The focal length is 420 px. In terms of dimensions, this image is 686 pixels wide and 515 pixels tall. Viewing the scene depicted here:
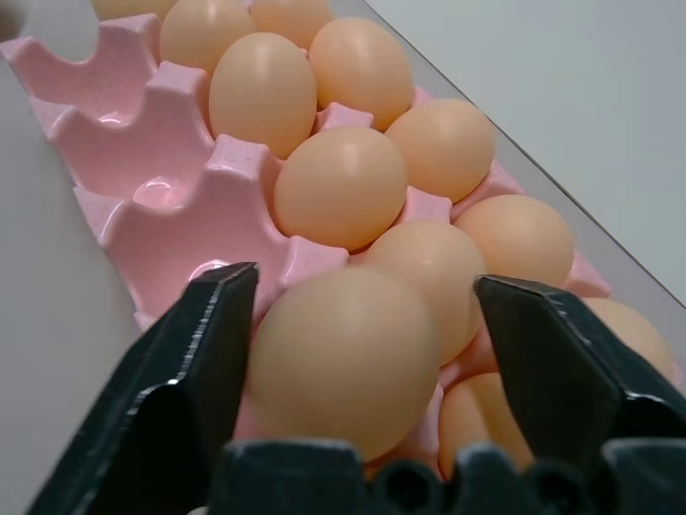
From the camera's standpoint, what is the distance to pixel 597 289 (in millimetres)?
145

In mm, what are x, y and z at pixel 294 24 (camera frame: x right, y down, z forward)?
(-18, -99, 180)

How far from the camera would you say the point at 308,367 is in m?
0.079

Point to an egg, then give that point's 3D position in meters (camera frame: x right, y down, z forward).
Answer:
[343, 359], at (0.001, 0.019, 0.079)

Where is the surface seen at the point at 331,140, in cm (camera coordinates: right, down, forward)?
(-0.2, -3.6, 13.2)

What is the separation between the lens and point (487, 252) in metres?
0.133

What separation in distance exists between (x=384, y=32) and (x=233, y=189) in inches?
3.88

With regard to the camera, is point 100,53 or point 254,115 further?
point 100,53

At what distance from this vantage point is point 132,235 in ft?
0.391

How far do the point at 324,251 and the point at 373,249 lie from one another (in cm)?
1.4

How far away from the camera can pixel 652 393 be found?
0.194ft

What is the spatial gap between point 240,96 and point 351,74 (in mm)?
46

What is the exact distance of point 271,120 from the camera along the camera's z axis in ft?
0.476

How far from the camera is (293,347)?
81 millimetres

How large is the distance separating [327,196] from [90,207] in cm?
6.6

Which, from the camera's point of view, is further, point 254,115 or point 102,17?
point 102,17

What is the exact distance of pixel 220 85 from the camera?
5.77 inches

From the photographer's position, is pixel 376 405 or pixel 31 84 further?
pixel 31 84
